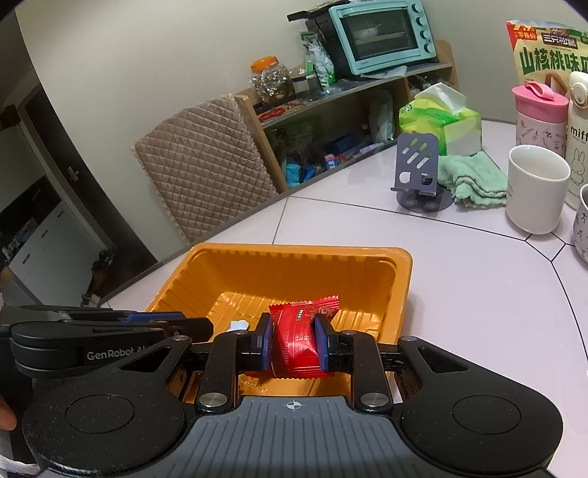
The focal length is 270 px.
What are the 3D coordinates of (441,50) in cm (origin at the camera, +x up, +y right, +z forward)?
(87.1, 62.8, 80.6)

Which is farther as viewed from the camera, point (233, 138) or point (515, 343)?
point (233, 138)

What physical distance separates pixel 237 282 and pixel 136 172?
1.077 meters

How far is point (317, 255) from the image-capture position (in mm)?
253

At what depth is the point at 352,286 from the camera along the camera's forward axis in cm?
25.4

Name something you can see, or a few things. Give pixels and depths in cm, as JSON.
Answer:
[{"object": "red snack packet", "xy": [299, 338], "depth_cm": 11.8}, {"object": "orange tray", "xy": [399, 290], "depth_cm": 19.2}]

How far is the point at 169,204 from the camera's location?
97.7 centimetres

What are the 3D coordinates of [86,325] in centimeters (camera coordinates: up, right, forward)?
(-3.7, -10.8, 10.9)

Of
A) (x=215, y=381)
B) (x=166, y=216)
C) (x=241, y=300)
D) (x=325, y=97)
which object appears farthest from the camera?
(x=166, y=216)

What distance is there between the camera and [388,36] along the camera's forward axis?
0.790m

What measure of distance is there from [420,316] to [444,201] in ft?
0.606

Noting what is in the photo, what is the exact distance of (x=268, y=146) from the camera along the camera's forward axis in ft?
2.738

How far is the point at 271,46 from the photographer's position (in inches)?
36.63

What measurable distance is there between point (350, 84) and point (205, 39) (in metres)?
0.634

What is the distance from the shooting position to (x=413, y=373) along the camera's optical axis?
0.227ft

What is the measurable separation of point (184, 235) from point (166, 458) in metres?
1.112

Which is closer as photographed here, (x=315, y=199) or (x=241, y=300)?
(x=241, y=300)

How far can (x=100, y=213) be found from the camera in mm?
2463
